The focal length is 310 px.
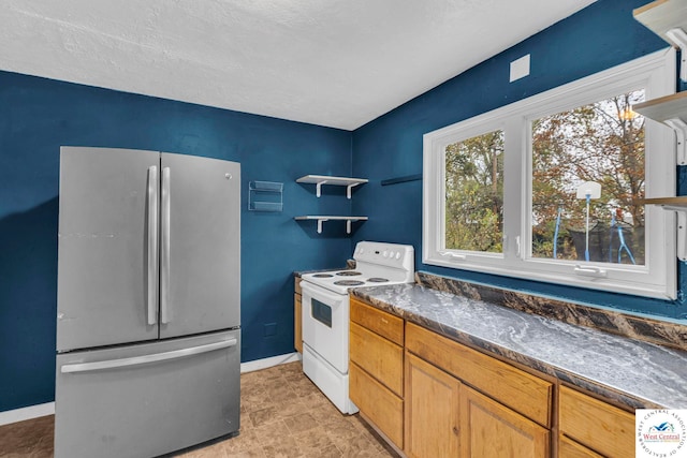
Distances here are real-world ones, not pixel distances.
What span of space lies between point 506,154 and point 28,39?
2846 mm

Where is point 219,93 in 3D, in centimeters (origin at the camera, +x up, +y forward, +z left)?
(108, 252, 99)

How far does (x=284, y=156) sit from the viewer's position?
122 inches

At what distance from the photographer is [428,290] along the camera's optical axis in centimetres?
224

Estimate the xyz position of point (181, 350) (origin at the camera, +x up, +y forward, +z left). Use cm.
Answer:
(-71, 183, 94)

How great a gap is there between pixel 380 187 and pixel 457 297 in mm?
1364

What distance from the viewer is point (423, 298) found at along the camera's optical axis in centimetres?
195

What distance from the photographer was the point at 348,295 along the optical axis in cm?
220

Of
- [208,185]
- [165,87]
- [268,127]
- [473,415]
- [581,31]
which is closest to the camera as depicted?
[473,415]

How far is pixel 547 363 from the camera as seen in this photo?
1.02 meters

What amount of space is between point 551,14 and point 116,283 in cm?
264

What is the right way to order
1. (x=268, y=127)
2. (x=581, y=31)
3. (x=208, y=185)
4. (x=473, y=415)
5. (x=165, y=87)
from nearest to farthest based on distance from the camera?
1. (x=473, y=415)
2. (x=581, y=31)
3. (x=208, y=185)
4. (x=165, y=87)
5. (x=268, y=127)

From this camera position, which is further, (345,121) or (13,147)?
(345,121)

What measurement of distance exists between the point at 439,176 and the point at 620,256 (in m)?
1.23

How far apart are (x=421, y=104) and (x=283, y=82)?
3.54ft

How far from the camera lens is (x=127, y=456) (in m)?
1.73

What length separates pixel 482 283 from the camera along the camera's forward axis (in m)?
1.96

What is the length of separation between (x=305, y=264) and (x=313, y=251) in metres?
0.16

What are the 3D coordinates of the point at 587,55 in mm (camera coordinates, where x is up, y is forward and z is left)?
(828, 1495, -1163)

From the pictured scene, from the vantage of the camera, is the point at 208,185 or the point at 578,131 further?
the point at 208,185

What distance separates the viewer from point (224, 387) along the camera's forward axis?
1.96 meters

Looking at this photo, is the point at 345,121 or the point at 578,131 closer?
the point at 578,131

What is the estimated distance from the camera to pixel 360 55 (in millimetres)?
1932
